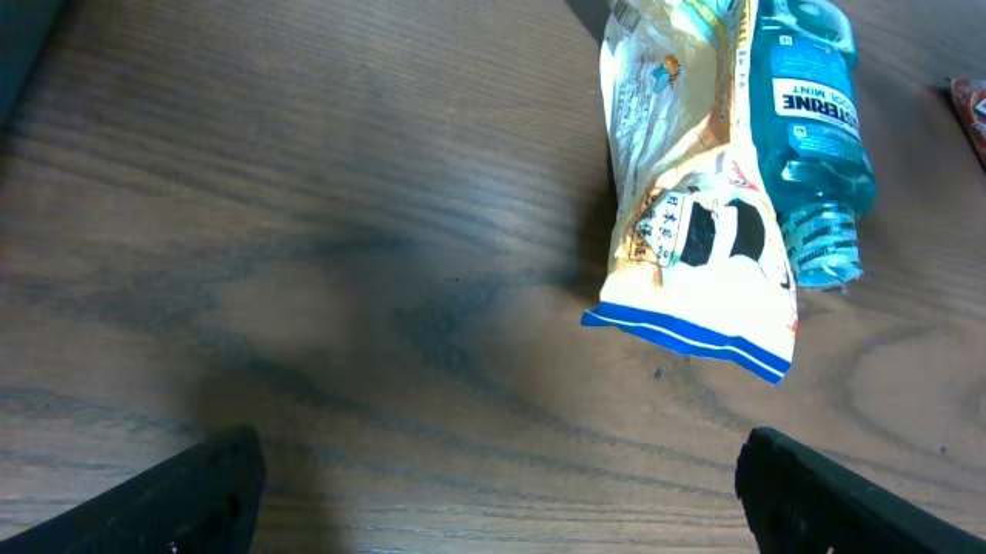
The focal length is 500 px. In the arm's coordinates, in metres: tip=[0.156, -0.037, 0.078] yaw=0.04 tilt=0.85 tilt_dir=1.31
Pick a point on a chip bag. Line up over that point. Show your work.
Chip bag: pixel (697, 294)
Where the gripper would land: (409, 455)
Offset right in the picture ≈ 0.089 m
Offset up in the picture ≈ 0.054 m
Picture right, in the arm's axes = (cos(yaw), sin(yaw)) = (cos(0.04), sin(0.04)) = (0.999, 0.040)
Picture up, in the arm's axes = (-sin(yaw), cos(yaw)) = (-0.040, 0.999)
Move = offset right × picture right + offset up × picture up = 0.089 × (0.999, 0.040) + 0.054 × (-0.040, 0.999) = (0.087, 0.058) m
Goal = tip + move = (0.156, -0.037) + (0.087, 0.058) = (0.243, 0.021) m
Distance to move = √(0.087² + 0.058²) = 0.105 m
Lined up before moving (within 0.02 m)? 0.105 ≥ 0.02, so no
